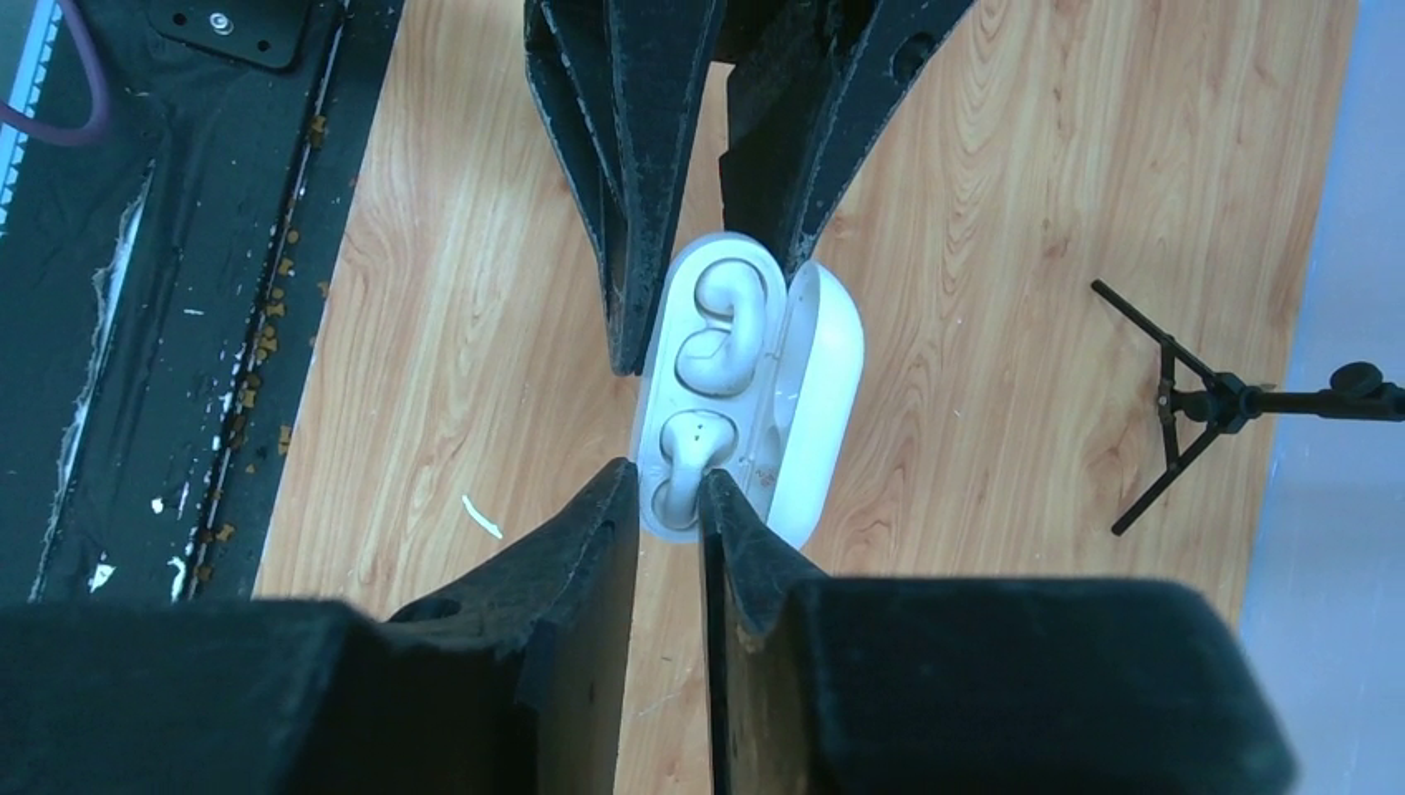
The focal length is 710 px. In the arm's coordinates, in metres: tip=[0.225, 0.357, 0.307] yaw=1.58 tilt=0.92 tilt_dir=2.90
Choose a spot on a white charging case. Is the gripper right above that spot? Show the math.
White charging case: pixel (787, 413)
Where the gripper would land: (666, 479)
Error right in the image ≈ 0.017 m
Error up in the image ≈ 0.014 m
Image right, in the arm's axes = (cos(yaw), sin(yaw)) = (cos(1.58), sin(1.58)) = (-0.009, 1.000)
Image up, in the arm's axes = (-sin(yaw), cos(yaw)) = (-1.000, -0.009)
Move = error right × image right + error up × image up = 0.017 × (-0.009, 1.000) + 0.014 × (-1.000, -0.009) = (-0.014, 0.017) m
New position = tip + move = (0.225, 0.357) + (-0.014, 0.017) = (0.211, 0.374) m
Length of the move = √((-0.014)² + 0.017²) = 0.022 m
Lined up (within 0.02 m)? 0.022 ≥ 0.02, so no
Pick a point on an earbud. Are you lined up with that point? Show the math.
Earbud: pixel (719, 355)
Where the gripper would land: (666, 479)
Error right in the image ≈ 0.007 m
Error up in the image ≈ 0.026 m
Image right, in the arm's axes = (cos(yaw), sin(yaw)) = (cos(1.58), sin(1.58)) = (-0.009, 1.000)
Image up, in the arm's axes = (-sin(yaw), cos(yaw)) = (-1.000, -0.009)
Move = error right × image right + error up × image up = 0.007 × (-0.009, 1.000) + 0.026 × (-1.000, -0.009) = (-0.026, 0.007) m
New position = tip + move = (0.225, 0.357) + (-0.026, 0.007) = (0.199, 0.364) m
Length of the move = √((-0.026)² + 0.007²) = 0.027 m
Lined up (within 0.02 m)? 0.027 ≥ 0.02, so no
